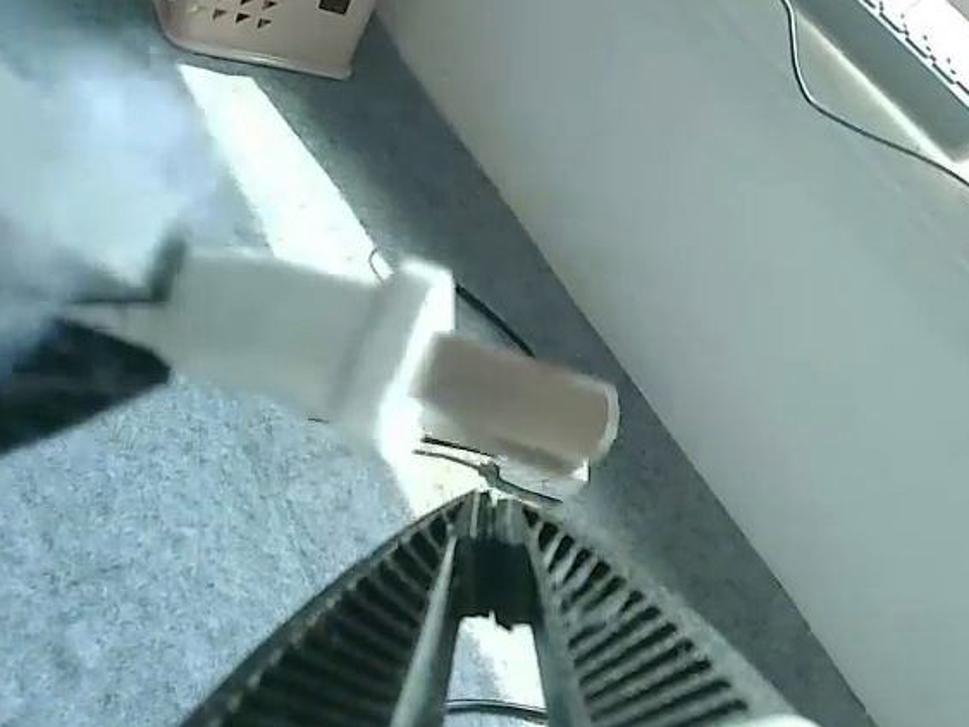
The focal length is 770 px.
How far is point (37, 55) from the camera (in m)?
0.477
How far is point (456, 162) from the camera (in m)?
0.633
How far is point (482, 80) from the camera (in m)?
0.626
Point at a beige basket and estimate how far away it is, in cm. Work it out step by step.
Pixel: (260, 4)
Endpoints: (155, 11), (370, 11)
Span in the image = 370 - 155 = 215 px
Physical span ≈ 14.8 cm
Distance from the camera = focal length × physical span / span in the image = 770 × 14.8 / 215 = 53.0 cm
